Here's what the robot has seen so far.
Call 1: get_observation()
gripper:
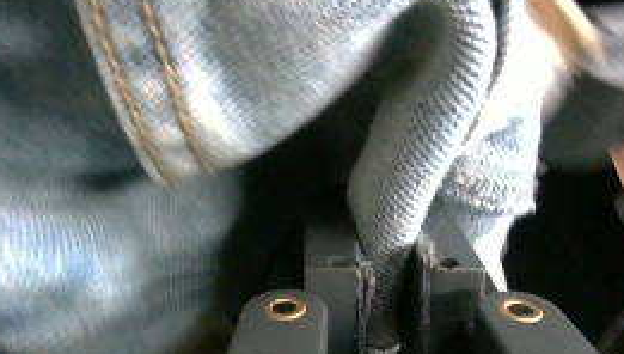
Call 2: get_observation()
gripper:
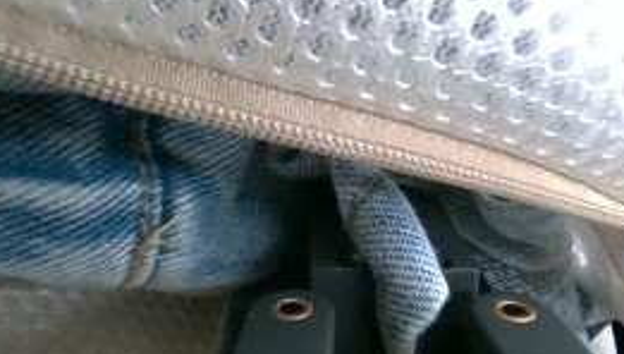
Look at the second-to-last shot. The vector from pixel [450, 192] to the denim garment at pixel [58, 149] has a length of 6.6 centimeters.
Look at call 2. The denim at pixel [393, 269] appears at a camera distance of 8.1 centimeters.
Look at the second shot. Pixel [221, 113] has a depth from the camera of 6.5 centimeters.
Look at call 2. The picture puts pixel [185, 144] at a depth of 8.5 centimeters.
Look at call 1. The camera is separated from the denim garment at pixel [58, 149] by 8.3 centimeters.
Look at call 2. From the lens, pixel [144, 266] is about 8.1 centimeters away.
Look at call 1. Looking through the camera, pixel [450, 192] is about 9.1 centimeters away.
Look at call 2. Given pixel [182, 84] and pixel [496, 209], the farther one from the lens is pixel [496, 209].
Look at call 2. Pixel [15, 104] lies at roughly 7.7 centimeters from the camera.
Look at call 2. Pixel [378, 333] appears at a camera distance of 8.5 centimeters.
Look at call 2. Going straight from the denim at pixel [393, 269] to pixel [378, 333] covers 1.2 centimeters.
